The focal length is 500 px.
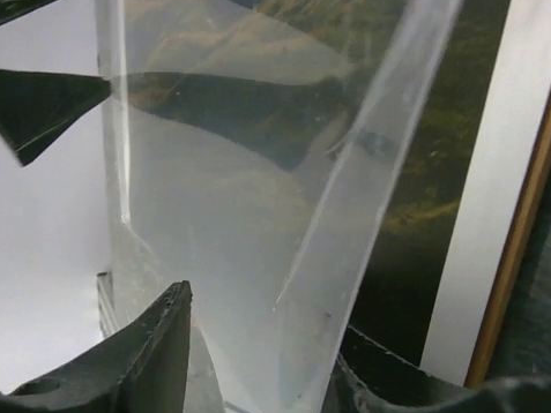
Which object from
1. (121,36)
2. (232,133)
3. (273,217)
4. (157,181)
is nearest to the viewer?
(273,217)

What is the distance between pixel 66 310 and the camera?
1.961 ft

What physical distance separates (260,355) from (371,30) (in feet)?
0.431

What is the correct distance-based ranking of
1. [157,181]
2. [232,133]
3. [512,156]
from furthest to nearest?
[157,181], [232,133], [512,156]

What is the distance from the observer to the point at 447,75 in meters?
0.104

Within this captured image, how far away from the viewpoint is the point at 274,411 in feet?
0.632

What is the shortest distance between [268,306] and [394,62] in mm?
104

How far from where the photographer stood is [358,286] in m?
0.137

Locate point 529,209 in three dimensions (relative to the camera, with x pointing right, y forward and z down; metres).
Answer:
(0.046, 0.094, 0.001)

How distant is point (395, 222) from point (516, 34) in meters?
0.048

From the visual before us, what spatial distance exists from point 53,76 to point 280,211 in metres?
0.232

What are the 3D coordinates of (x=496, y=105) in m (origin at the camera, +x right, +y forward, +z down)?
(0.040, 0.095, -0.018)

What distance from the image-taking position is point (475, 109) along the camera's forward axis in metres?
0.099

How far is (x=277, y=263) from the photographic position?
0.178m

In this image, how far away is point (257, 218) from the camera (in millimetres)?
189

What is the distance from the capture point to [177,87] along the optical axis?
250 mm

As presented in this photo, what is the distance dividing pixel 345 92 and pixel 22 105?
25.8 centimetres

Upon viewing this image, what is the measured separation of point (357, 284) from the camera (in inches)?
5.43

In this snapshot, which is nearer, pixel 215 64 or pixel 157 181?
pixel 215 64

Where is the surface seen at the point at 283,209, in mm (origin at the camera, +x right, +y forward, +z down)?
(2, 170, 1)

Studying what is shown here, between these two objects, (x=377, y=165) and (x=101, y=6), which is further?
(x=101, y=6)

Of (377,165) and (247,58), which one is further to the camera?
(247,58)
